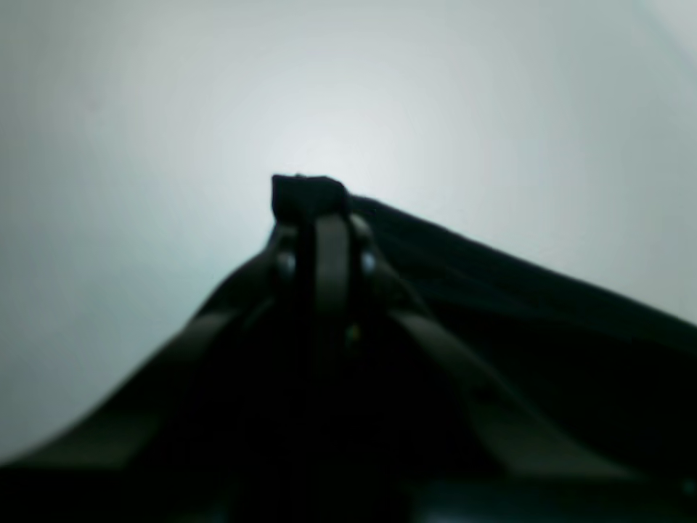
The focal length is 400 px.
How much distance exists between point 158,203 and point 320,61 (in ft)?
0.342

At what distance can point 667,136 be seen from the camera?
0.733ft

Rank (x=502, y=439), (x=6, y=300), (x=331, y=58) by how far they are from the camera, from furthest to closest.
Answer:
1. (x=331, y=58)
2. (x=6, y=300)
3. (x=502, y=439)

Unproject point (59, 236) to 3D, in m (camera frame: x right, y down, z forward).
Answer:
(-0.117, -0.010, 0.149)

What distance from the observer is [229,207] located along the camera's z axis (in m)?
0.166

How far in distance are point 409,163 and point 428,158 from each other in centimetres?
1.0

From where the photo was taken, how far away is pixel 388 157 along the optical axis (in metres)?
0.187

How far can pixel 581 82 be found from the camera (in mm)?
221

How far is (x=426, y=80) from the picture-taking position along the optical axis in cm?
20.2

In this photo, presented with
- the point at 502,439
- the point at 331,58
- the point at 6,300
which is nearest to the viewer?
the point at 502,439

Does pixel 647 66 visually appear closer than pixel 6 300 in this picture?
No

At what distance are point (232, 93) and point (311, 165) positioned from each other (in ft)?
0.167

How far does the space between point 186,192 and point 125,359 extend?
7.2 cm

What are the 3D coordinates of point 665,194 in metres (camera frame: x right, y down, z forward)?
(0.160, -0.034, 0.213)

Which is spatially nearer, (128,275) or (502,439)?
(502,439)

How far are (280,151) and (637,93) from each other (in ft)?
0.649

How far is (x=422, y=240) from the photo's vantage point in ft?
0.576

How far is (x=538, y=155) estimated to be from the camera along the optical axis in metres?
0.204

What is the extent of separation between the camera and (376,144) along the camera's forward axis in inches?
7.38

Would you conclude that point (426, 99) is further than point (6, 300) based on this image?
Yes

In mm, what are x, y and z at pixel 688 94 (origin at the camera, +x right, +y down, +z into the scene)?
(188, -93, 234)

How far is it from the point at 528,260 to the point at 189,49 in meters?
0.185

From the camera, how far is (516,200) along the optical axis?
7.66 inches
